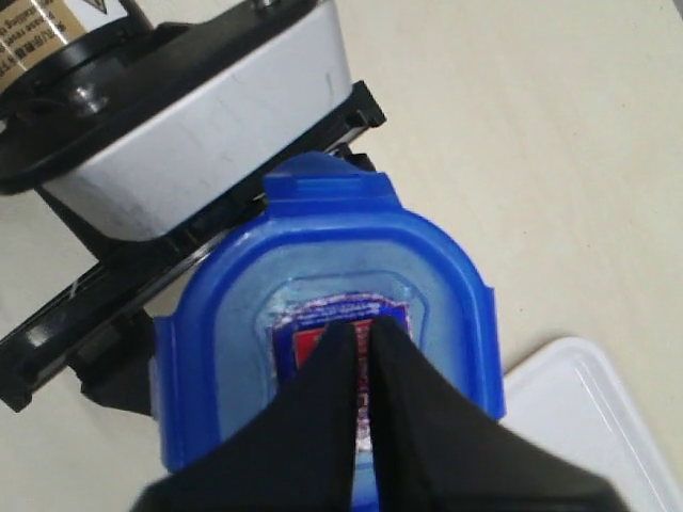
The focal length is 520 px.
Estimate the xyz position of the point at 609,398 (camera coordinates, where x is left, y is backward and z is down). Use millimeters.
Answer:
(-184, -364, 111)

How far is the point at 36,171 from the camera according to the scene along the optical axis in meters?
0.095

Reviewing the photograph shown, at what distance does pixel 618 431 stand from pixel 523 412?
0.078m

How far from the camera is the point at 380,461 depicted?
0.097 meters

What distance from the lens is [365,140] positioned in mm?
329

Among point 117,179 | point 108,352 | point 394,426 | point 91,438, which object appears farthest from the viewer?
point 91,438

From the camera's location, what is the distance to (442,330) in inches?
5.27

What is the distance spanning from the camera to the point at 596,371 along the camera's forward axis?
1.186 ft

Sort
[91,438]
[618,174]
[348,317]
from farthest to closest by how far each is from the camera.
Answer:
[618,174], [91,438], [348,317]

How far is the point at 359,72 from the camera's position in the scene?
332mm

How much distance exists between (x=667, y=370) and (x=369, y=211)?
0.358 meters

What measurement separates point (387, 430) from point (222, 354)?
0.050 metres

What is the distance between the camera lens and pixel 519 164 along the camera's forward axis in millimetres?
362

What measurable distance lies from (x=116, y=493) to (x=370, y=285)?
0.225 m

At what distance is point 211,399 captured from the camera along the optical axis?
0.119 meters

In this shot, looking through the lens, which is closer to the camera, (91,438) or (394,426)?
(394,426)

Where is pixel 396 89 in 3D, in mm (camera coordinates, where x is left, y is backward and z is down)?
(-36, -338, -95)

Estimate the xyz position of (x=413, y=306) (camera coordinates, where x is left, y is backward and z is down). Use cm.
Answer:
(-1.8, -13.1, 1.8)

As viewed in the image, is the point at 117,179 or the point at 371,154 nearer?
the point at 117,179

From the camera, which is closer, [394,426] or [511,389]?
[394,426]

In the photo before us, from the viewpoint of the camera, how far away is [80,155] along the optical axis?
3.80 inches

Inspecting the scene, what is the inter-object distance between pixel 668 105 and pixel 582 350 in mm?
205

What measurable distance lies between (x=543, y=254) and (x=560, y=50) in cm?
14.8
